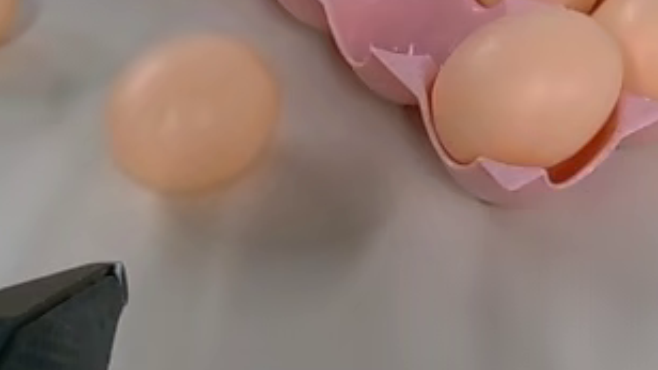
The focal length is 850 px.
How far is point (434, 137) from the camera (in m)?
0.220
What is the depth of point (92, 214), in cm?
22.9
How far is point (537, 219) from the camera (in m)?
0.234
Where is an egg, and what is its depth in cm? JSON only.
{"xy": [526, 88], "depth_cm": 20.2}
